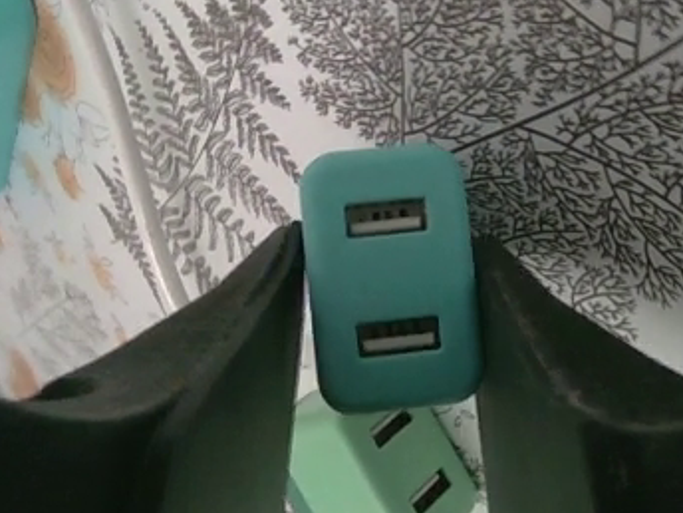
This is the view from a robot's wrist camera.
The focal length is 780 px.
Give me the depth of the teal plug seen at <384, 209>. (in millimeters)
Approx. 127 mm
